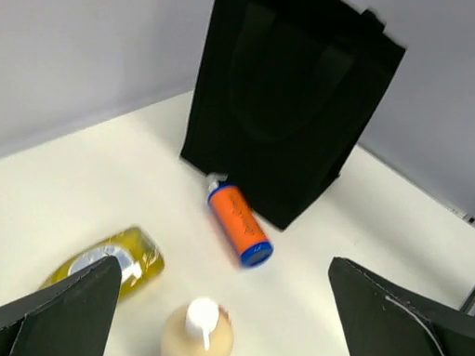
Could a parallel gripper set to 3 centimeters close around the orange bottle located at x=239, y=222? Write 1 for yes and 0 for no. 0
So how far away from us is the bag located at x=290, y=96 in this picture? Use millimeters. 495 millimeters
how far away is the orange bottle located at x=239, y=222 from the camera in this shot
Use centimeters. 56 centimeters
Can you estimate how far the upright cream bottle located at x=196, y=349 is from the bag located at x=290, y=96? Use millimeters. 347 millimeters
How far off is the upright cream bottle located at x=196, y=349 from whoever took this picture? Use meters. 0.35 meters
